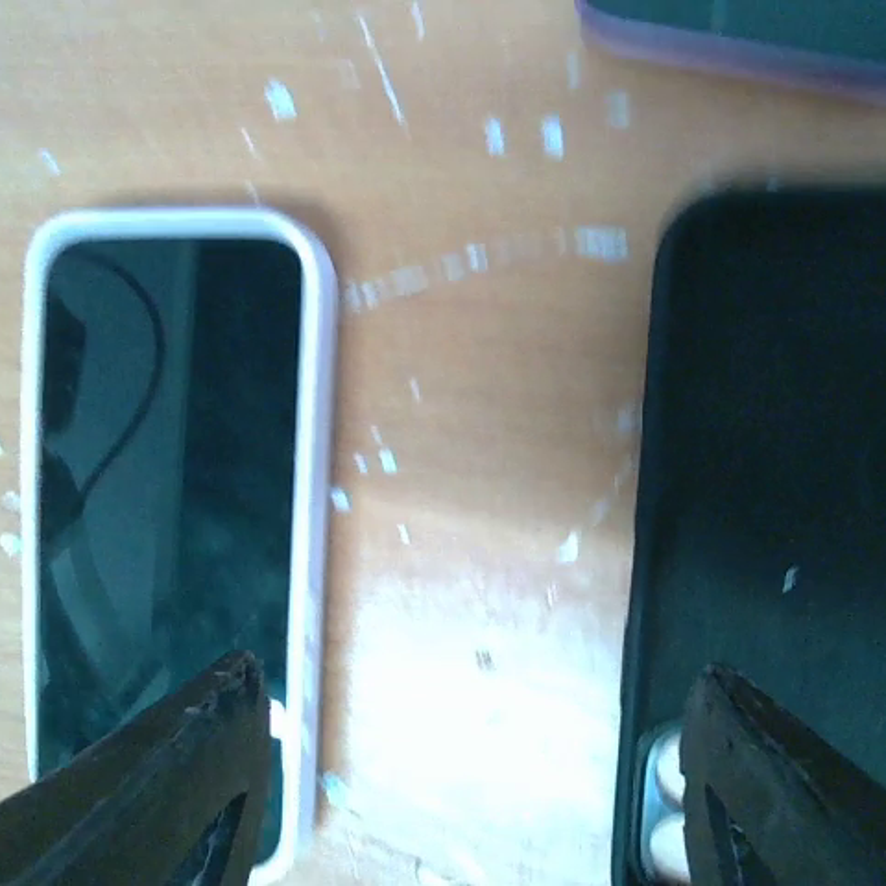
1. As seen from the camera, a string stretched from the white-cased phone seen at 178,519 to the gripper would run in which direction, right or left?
right
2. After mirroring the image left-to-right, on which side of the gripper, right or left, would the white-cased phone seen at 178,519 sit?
right
